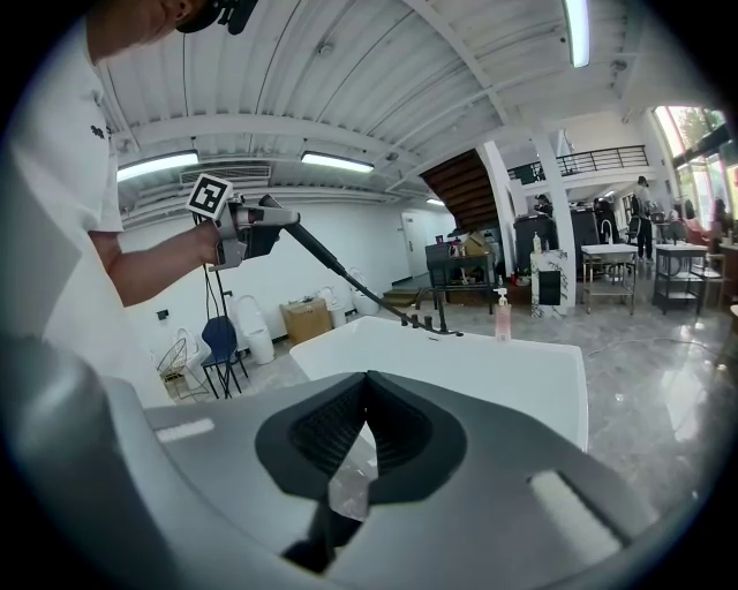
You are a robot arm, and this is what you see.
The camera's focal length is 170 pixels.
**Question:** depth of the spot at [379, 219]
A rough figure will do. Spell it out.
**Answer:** four hundred thirty-one centimetres

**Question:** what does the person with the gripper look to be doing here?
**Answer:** They seem to be using a gripper to hold a black hand shower on a hose over the tub.

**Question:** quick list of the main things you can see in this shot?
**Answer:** A white bathtub, a pump bottle, a cardboard box, a chair, some white toilets, sinks on stands, a few people and two hand-held grippers.

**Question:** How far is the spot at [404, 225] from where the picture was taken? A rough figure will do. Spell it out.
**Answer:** four hundred eighty-two centimetres

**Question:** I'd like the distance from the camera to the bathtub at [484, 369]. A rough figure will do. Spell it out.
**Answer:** seventy-two centimetres

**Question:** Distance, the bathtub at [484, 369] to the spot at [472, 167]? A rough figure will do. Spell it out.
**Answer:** three hundred seventy-five centimetres

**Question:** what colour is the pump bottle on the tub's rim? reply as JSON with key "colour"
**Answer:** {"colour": "pink"}

